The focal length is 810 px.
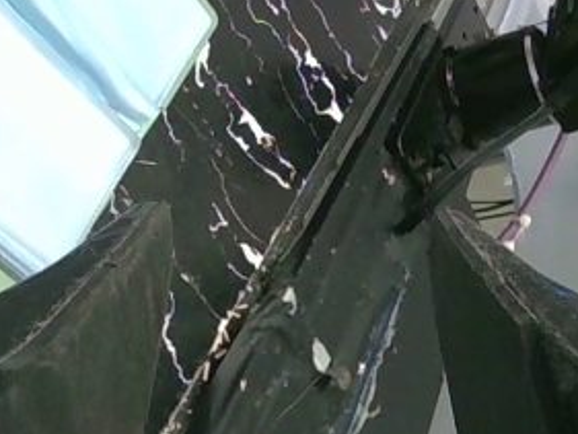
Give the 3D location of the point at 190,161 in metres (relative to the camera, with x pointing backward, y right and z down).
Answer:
(-0.309, -0.038, -0.022)

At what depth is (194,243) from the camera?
0.30m

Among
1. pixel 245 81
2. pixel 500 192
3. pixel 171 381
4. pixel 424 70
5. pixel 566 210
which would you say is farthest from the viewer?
pixel 566 210

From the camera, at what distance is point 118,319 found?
0.355 ft

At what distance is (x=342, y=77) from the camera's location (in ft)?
1.35

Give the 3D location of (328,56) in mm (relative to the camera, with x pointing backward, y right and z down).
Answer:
(-406, 20, -82)

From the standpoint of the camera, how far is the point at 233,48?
344 millimetres

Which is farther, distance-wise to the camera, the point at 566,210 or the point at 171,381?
the point at 566,210

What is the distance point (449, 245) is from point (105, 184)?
0.508 ft

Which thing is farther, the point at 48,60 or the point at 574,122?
the point at 574,122

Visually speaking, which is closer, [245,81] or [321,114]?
[245,81]

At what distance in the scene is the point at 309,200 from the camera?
37.1cm

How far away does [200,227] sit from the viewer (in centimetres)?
30.7

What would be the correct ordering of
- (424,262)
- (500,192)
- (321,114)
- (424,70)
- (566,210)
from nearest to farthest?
(321,114) → (424,262) → (424,70) → (500,192) → (566,210)

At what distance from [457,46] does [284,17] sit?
17.0 cm

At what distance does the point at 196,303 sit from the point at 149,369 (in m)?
0.17

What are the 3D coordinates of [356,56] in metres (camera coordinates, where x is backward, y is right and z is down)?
(-0.430, 0.037, -0.087)

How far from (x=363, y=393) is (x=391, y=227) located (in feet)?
0.31

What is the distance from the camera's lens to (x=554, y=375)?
3.06 inches

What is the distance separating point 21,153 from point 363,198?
8.19 inches

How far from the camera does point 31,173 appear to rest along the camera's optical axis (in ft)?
0.78

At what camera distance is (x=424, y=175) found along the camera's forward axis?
0.45m

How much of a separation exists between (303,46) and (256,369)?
158 millimetres
